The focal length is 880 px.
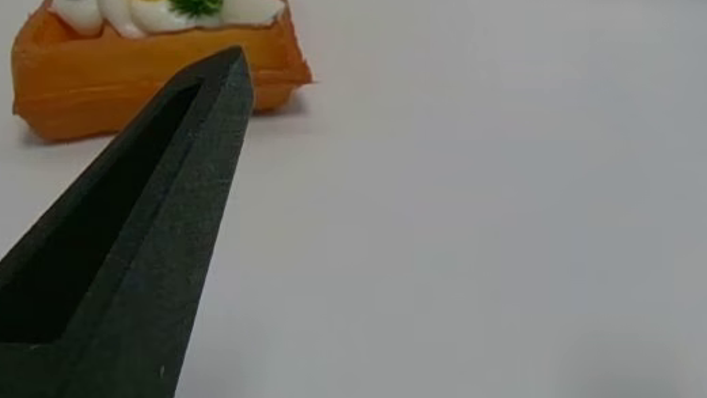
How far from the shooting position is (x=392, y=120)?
29.3cm

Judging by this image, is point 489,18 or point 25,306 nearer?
point 25,306

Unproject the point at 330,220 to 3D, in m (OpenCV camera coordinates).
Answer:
(-0.006, 0.006, 0.262)

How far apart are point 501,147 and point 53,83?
0.441 feet

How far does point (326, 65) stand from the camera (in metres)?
0.316

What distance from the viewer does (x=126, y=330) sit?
0.086m

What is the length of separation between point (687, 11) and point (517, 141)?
0.369 feet

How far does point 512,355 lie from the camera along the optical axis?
224 millimetres

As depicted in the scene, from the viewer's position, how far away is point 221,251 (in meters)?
0.256

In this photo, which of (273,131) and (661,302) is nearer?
(661,302)

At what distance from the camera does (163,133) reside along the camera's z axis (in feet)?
0.341

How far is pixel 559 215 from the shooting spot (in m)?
0.258

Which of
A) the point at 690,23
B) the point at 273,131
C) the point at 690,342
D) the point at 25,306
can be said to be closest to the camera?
the point at 25,306

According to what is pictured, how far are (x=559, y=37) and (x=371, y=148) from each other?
94mm

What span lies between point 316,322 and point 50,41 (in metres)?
0.117

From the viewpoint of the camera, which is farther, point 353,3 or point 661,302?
point 353,3

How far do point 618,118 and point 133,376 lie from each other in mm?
233

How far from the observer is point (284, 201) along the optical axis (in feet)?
0.880

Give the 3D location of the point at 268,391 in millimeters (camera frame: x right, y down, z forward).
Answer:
(-19, 46, 223)

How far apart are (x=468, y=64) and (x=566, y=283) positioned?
0.345ft

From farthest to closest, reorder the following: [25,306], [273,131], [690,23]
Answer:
[690,23], [273,131], [25,306]

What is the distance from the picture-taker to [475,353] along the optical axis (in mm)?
225

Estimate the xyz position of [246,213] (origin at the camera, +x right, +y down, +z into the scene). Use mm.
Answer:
(-30, 4, 265)
